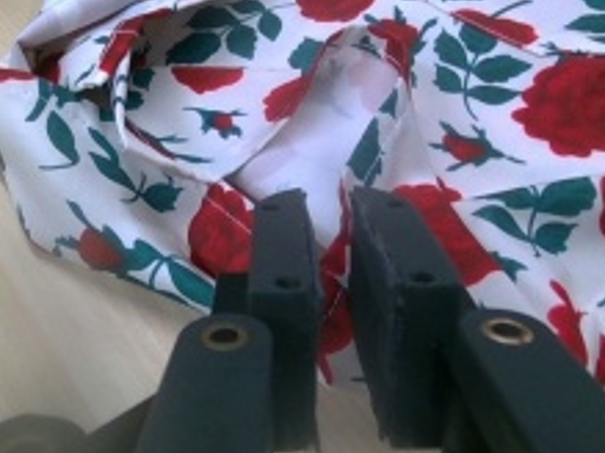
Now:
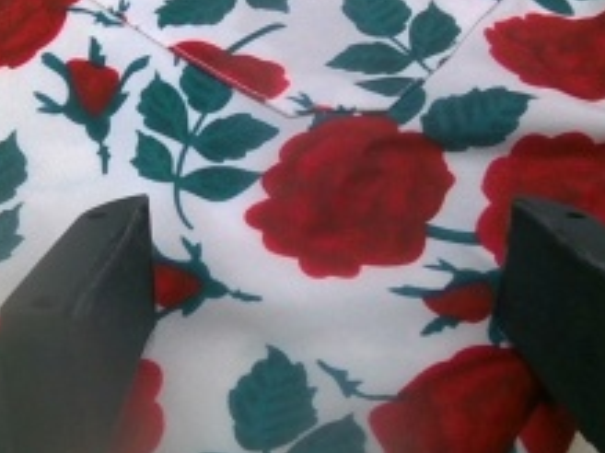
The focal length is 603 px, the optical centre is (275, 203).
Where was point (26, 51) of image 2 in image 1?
[351, 12]
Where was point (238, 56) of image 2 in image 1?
[500, 20]
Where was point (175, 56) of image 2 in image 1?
[455, 19]
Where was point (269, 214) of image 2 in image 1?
[527, 114]
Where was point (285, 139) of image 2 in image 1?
[538, 70]
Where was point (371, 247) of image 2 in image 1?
[600, 138]
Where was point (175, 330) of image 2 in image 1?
[469, 174]
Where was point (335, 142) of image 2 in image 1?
[574, 72]
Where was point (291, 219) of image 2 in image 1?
[543, 118]
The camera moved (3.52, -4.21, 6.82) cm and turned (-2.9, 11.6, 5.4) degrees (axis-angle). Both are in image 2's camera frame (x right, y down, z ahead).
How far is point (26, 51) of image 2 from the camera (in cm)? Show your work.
Same point in image 1: (351, 12)
Lens distortion: small
With the camera's turn undone = (351, 12) rotated by (2.9, -11.6, -5.4) degrees = (209, -22)
Disparity in x = 209 - 26 = 183 px
Pixels from centre = 209 - 275 = -66 px
Depth = (focal length * move right - pixels from centre * move ahead) / disparity = (603 * 3.52 - (-66) * 6.82) / 183 = (2122.56 - (-450.12)) / 183 = 2572.68 / 183 = 14.1 cm
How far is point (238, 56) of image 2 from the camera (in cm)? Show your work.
Same point in image 1: (500, 20)
Lens distortion: small
With the camera's turn undone = (500, 20) rotated by (2.9, -11.6, -5.4) degrees = (353, -18)
Disparity in x = 353 - 238 = 115 px
Pixels from centre = 353 - 275 = 78 px
Depth = (focal length * move right - pixels from centre * move ahead) / disparity = (603 * 3.52 - 78 * 6.82) / 115 = (2122.56 - 531.96) / 115 = 1590.6 / 115 = 13.8 cm
